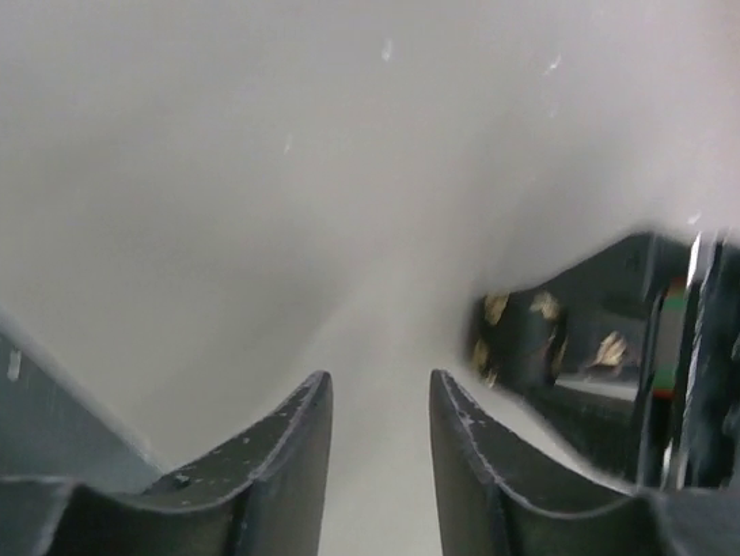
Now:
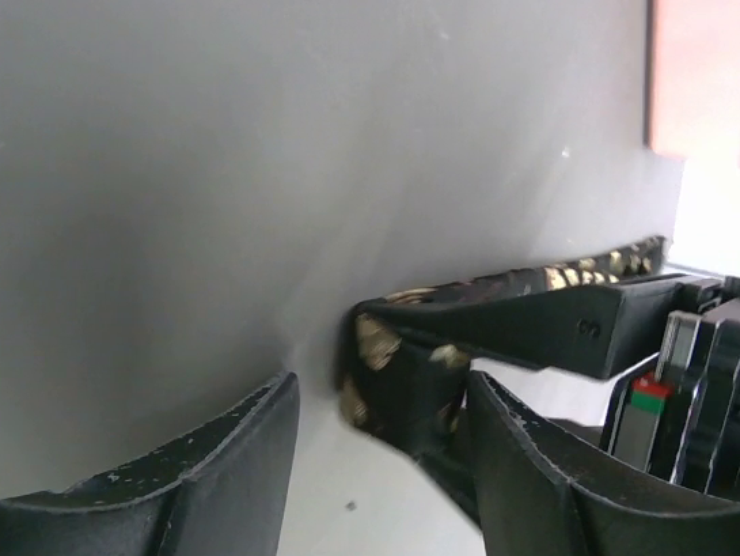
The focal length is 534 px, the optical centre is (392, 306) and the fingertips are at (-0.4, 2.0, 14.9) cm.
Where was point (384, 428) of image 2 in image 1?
[500, 368]
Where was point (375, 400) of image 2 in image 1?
[492, 350]
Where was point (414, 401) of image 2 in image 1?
[517, 344]
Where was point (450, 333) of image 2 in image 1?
[547, 288]
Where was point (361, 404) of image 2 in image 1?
[486, 352]
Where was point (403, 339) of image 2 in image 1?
[510, 298]
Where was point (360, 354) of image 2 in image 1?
[486, 316]
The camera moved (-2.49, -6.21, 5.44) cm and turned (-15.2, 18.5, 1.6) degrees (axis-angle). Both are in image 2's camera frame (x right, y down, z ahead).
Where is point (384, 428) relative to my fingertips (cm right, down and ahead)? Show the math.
Match in image 1: (500, 368)
Lens distortion: small
Corrected for the turn = (500, 368) rotated by (15.2, -18.5, -1.6) degrees = (325, 224)
Parallax in y = 224 - 428 = -204 px
Pixels from centre = 224 - 306 = -82 px
Depth = (focal length · move down - pixels from centre · move ahead) / parallax = (534 · (-6.21) - (-82) · 5.44) / (-204) = (-3316.14 - (-446.08)) / (-204) = -2870.06 / (-204) = 14.1 cm
Right of the camera = (x - centre x) · depth / focal length = (384 - 392) · 14.1 / 534 = -0.2 cm
Down from the camera = (y - centre y) · depth / focal length = (428 - 306) · 14.1 / 534 = 3.2 cm
Offset = (right, down, depth) - fingertips = (-0.2, 3.2, 14.1) - (-0.4, 2.0, 14.9) = (0.2, 1.2, -0.8) cm
Between the fingers? yes
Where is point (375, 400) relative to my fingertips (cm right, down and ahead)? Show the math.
Match in image 1: (492, 350)
Lens distortion: small
Corrected for the turn = (492, 350) rotated by (15.2, -18.5, -1.6) degrees = (316, 206)
Parallax in y = 206 - 400 = -194 px
Pixels from centre = 206 - 306 = -100 px
Depth = (focal length · move down - pixels from centre · move ahead) / parallax = (534 · (-6.21) - (-100) · 5.44) / (-194) = (-3316.14 - (-544)) / (-194) = -2772.14 / (-194) = 14.3 cm
Right of the camera = (x - centre x) · depth / focal length = (375 - 392) · 14.3 / 534 = -0.5 cm
Down from the camera = (y - centre y) · depth / focal length = (400 - 306) · 14.3 / 534 = 2.5 cm
Offset = (right, down, depth) - fingertips = (-0.5, 2.5, 14.3) - (-0.4, 2.0, 14.9) = (-0.1, 0.5, -0.6) cm
Between the fingers? yes
